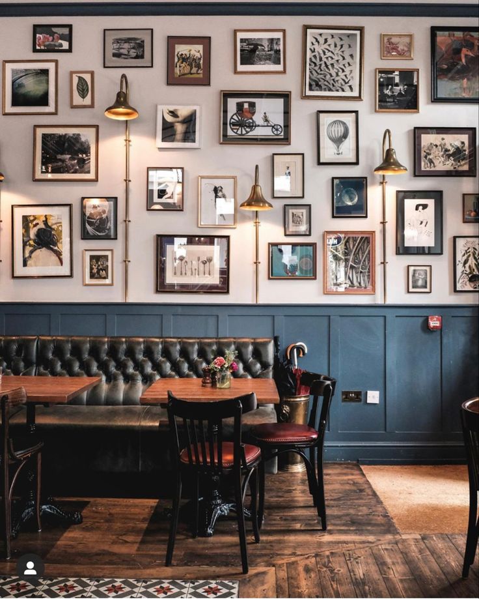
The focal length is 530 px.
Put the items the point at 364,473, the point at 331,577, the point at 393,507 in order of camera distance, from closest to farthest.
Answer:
the point at 331,577
the point at 393,507
the point at 364,473

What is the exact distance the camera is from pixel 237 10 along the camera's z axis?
5.22 m

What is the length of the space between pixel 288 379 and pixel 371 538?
174cm

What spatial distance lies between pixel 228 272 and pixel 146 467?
201 centimetres

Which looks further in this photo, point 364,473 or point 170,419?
point 364,473

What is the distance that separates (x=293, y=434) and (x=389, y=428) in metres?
1.88

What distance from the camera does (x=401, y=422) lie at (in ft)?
16.9

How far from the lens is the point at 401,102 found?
5.26 meters

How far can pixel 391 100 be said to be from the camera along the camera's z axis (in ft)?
17.3

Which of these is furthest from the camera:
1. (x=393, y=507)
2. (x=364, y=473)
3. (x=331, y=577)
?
(x=364, y=473)

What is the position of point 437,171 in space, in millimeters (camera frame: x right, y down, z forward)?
(1947, -1258, 5246)

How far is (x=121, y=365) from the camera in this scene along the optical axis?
4965 mm

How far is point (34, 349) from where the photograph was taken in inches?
197

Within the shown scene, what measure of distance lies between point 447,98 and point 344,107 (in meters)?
1.02

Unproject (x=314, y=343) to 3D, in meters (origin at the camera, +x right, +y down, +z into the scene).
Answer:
(0.74, 0.43, 5.21)

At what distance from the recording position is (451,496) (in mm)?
4227

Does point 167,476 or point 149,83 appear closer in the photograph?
point 167,476

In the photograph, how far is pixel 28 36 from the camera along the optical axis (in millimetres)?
5312

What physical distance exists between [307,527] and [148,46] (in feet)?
15.0

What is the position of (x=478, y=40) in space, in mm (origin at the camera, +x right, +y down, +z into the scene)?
(2381, -2572, 5297)

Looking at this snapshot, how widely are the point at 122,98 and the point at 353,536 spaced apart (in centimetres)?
395

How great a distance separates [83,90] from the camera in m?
5.27

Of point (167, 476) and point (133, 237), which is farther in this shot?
point (133, 237)
